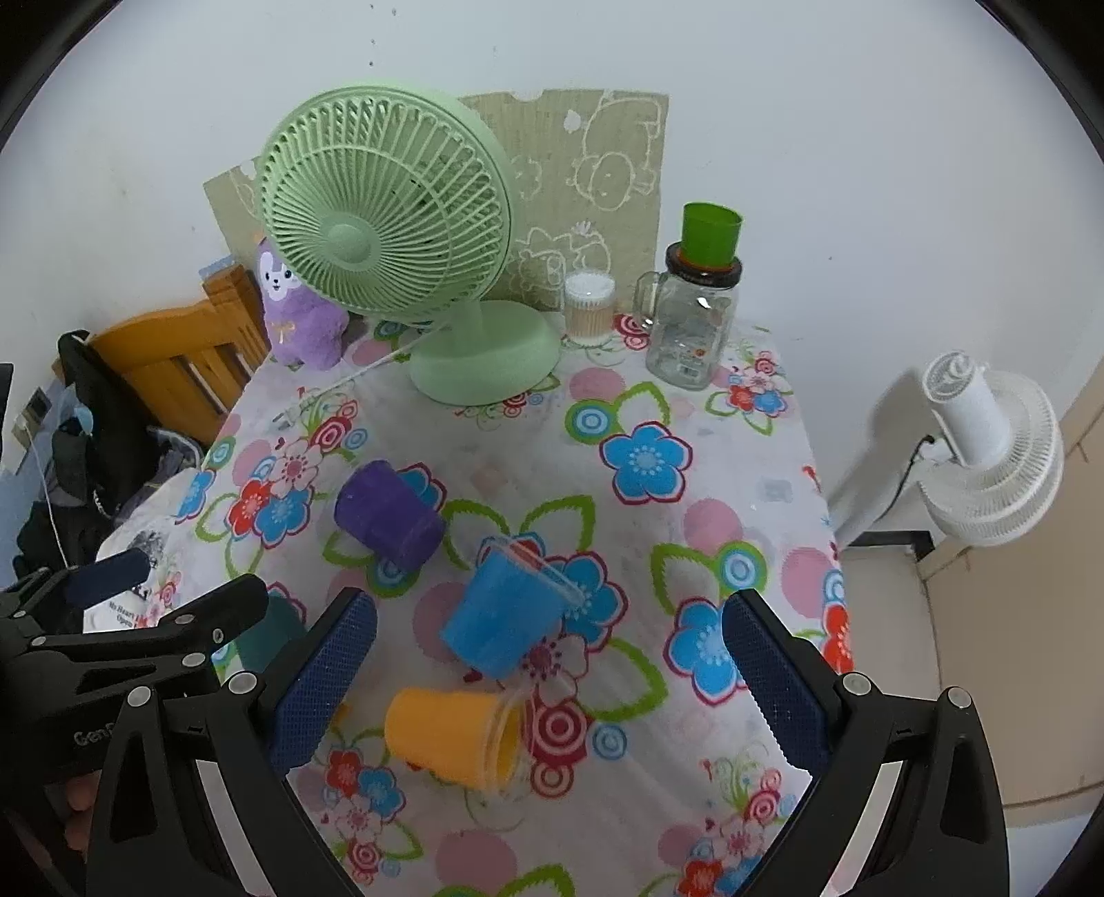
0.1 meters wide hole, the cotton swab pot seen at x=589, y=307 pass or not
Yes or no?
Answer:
yes
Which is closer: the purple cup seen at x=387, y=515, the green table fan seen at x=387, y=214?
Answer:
green table fan
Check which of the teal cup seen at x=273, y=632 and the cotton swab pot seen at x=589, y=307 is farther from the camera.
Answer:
cotton swab pot
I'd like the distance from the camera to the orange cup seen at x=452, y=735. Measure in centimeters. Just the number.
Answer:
20.4
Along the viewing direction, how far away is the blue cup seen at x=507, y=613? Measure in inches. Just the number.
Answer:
10.0
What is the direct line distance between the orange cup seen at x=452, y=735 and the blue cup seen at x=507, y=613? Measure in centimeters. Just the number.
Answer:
8.4
